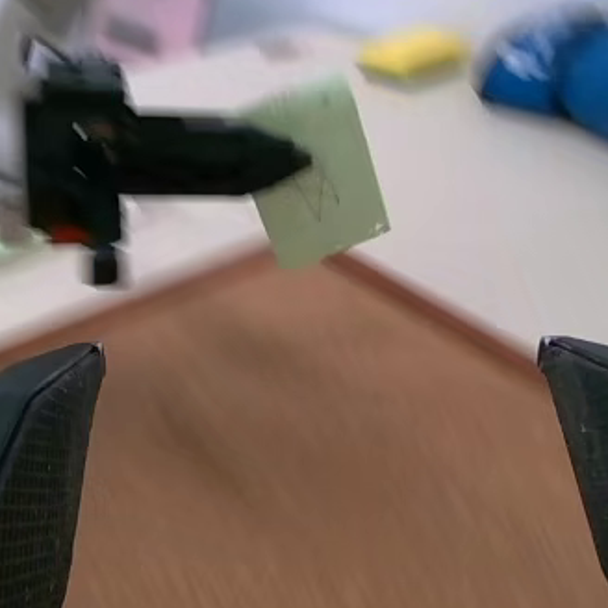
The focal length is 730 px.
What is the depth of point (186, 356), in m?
0.367
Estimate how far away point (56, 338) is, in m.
0.383
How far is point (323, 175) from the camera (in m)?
0.287
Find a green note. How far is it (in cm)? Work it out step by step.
Location: (319, 171)
Endpoints: (285, 92), (338, 252)
Apparent size = √((338 − 285)² + (252 − 92)²) = 169 px
Physical size ≈ 6.6 cm
Distance = focal length × physical size / apparent size = 730 × 6.6 / 169 = 28.5 cm
